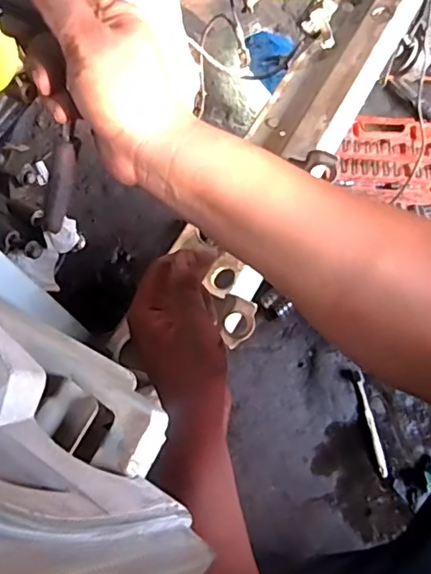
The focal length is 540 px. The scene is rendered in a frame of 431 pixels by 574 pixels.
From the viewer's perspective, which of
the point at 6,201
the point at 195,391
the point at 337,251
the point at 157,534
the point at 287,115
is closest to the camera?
the point at 157,534

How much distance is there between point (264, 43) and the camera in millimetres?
1270

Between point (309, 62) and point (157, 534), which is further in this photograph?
point (309, 62)

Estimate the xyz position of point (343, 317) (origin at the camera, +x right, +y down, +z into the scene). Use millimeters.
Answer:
(77, 18, 334)

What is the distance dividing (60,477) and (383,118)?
47.29 inches

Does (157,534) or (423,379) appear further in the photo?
(423,379)

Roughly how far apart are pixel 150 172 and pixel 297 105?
1.246ft

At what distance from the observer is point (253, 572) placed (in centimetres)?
41.6

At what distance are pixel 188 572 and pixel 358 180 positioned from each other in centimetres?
108.9

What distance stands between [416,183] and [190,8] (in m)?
0.73

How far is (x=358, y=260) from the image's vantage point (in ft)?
1.02

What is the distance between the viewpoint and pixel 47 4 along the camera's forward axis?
295mm

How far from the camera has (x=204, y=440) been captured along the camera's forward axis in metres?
0.41

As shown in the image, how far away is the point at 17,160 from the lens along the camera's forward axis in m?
0.48

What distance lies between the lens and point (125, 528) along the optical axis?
0.15 m

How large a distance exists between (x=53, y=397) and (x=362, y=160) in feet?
3.55

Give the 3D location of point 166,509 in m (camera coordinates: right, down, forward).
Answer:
(-0.015, 0.066, 0.167)

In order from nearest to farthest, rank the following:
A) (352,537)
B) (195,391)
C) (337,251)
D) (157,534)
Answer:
1. (157,534)
2. (337,251)
3. (195,391)
4. (352,537)

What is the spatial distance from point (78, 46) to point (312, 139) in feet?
1.23

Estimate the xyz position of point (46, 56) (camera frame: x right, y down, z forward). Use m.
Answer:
(-0.101, -0.139, 0.316)

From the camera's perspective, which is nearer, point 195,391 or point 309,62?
point 195,391

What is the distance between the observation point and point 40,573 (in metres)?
0.13

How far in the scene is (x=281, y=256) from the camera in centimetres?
32.4
